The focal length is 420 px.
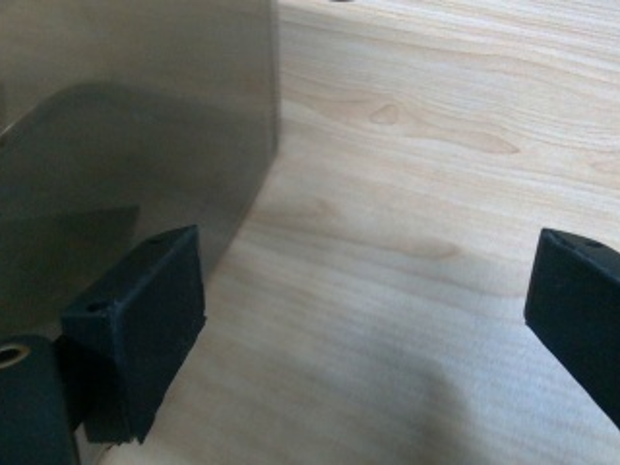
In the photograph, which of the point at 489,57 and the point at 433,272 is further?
the point at 489,57

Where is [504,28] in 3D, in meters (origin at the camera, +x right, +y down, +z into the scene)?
(0.104, -0.109, 0.220)

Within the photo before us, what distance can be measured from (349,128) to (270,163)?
39mm

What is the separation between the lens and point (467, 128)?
182mm

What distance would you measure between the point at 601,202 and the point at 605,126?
0.143ft

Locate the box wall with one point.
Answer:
(78, 117)

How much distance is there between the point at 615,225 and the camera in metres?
0.15

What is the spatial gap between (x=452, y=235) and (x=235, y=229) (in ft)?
0.26

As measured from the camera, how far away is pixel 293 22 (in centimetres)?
23.4

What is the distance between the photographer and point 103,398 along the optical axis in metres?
0.06

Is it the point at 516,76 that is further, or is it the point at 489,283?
the point at 516,76

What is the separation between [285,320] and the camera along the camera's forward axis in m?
0.14

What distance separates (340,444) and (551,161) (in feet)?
0.45

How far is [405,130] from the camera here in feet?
0.60

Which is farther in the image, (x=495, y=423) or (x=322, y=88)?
(x=322, y=88)

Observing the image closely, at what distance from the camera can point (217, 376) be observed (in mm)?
130

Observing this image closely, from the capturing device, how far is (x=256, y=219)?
0.530 feet

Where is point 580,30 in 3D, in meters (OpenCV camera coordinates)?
(0.143, -0.107, 0.216)
